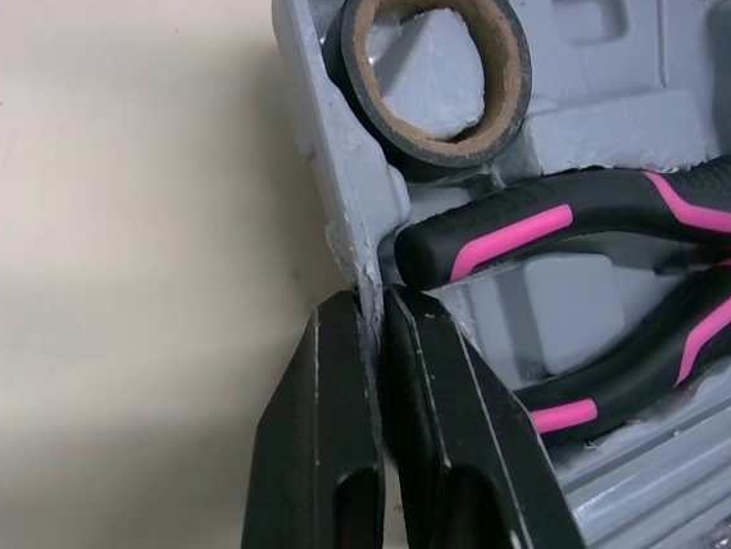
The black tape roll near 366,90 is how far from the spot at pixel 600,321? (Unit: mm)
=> 78 mm
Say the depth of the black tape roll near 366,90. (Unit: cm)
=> 9.3 cm
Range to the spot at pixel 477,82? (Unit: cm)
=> 10.7 cm
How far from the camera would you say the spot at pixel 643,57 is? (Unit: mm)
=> 134 mm
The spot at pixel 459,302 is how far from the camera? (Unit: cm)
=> 11.0 cm
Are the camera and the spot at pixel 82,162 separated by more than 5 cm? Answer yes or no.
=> yes
